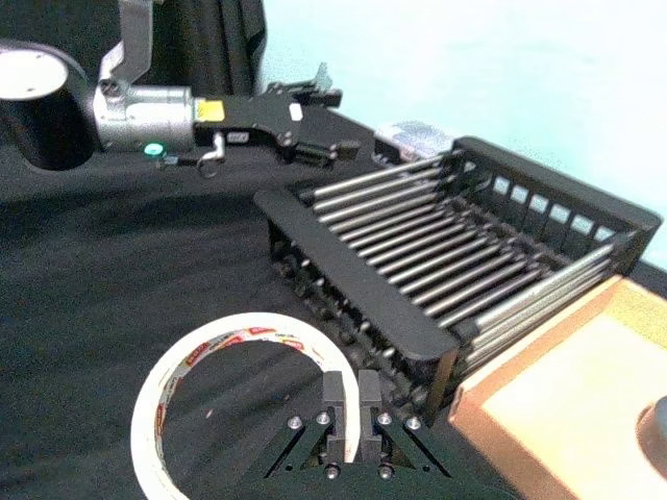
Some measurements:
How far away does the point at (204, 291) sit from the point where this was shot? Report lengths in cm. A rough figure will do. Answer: 38 cm, roughly.
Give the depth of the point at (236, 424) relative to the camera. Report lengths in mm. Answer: Its depth is about 273 mm.
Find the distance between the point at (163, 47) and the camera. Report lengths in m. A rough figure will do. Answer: Somewhere near 0.96 m.
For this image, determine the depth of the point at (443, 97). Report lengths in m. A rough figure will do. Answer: It's about 0.60 m away.
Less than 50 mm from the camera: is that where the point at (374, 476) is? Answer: nope
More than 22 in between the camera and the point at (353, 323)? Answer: nope
